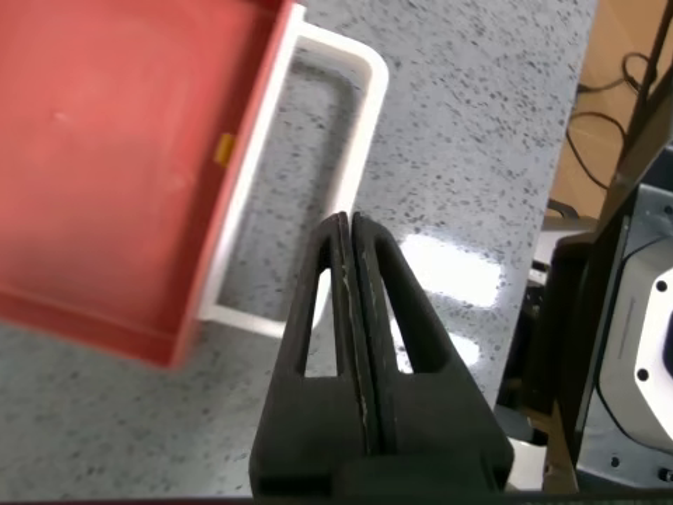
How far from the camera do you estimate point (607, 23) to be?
1.277 meters

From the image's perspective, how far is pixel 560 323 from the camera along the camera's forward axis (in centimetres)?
39.4

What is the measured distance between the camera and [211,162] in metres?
0.238

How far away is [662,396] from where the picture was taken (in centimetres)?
30.1

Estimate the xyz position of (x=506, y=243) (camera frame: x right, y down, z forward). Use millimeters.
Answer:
(96, -5, 261)

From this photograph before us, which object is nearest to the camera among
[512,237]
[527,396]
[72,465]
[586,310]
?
[72,465]

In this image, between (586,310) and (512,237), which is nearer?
(512,237)

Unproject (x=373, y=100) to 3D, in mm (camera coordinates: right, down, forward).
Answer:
(18, -74, 222)

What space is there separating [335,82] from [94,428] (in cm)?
22.2

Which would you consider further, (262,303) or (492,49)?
(492,49)

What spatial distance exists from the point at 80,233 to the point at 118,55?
0.097 metres

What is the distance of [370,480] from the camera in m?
0.058

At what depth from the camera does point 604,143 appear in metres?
1.218

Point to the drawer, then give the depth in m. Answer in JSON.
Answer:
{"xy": [55, 155], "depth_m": 0.225}

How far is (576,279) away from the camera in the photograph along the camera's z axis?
0.395m

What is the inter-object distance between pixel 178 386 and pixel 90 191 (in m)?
0.110

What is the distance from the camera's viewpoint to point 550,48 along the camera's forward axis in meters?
0.278

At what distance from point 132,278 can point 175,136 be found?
0.078m

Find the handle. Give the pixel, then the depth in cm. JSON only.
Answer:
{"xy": [362, 135], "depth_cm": 22.0}
